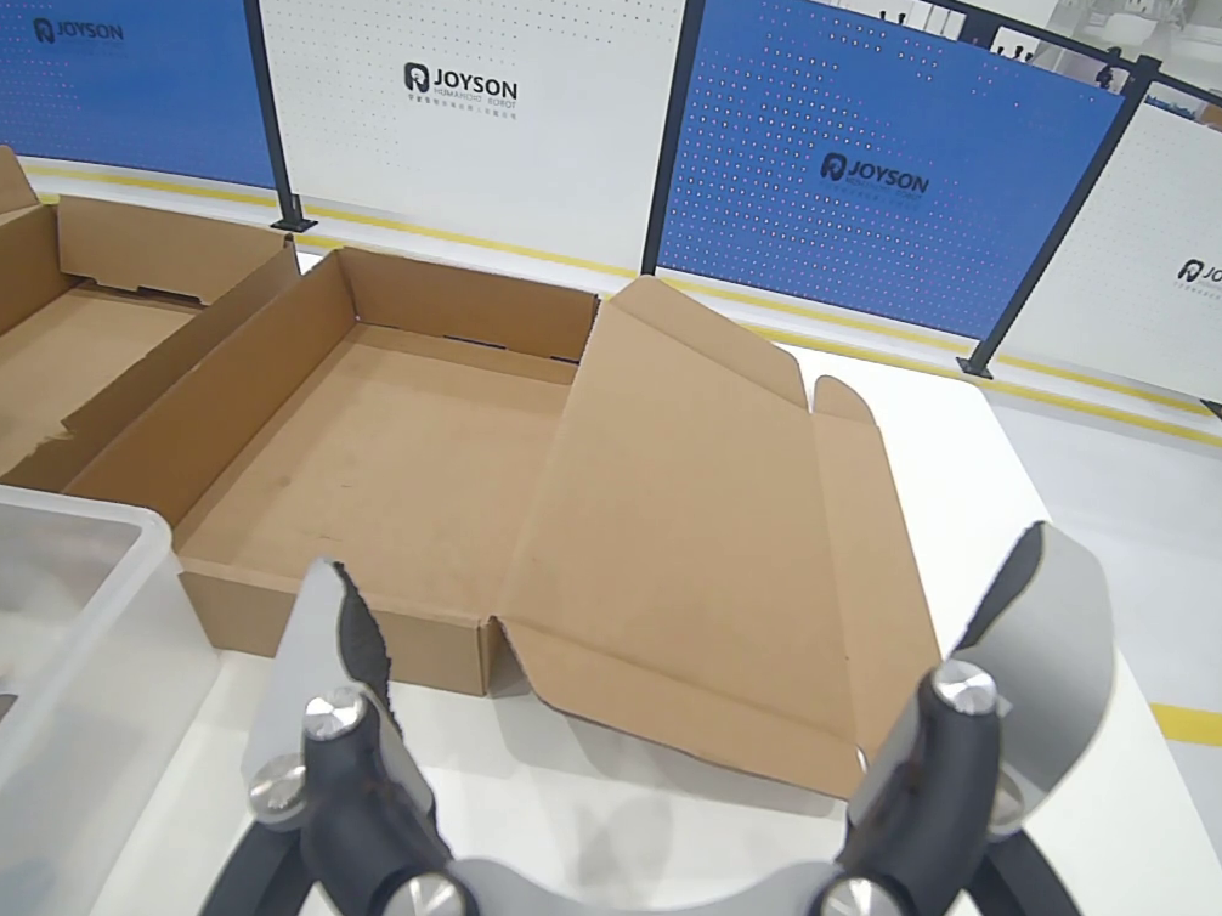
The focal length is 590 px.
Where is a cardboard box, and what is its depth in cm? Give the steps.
Position in the image: (684, 544)
Edge pixels: (162, 396), (918, 579)
Size in the image = sqrt((918 - 162)^2 + (579 - 396)^2) = 778 px
True size: about 48.1 cm
Distance = focal length * true size / size in the image = 590 * 48.1 / 778 = 36.5 cm
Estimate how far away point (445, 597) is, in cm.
33.0
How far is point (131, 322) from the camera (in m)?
0.442
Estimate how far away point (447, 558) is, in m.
0.348
